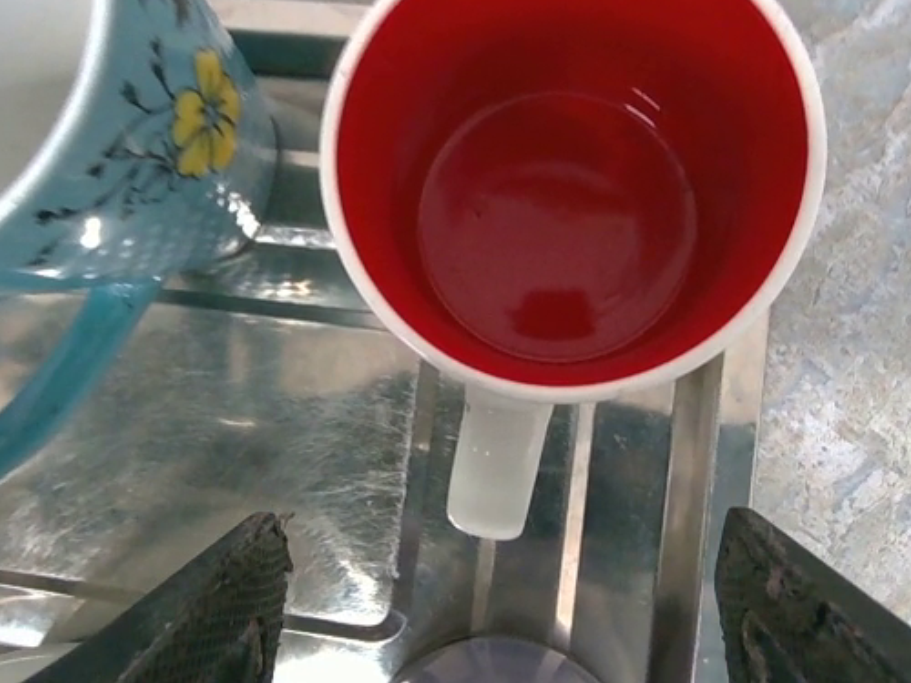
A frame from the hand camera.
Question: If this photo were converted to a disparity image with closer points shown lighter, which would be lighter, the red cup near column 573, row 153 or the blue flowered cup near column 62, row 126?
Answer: the blue flowered cup

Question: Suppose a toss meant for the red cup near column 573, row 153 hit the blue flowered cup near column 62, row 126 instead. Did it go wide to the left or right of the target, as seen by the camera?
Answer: left

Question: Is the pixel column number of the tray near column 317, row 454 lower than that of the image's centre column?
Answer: yes

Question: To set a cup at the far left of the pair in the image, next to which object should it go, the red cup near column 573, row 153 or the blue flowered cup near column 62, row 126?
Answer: the blue flowered cup

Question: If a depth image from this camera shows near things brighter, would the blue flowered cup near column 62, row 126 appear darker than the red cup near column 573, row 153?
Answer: no

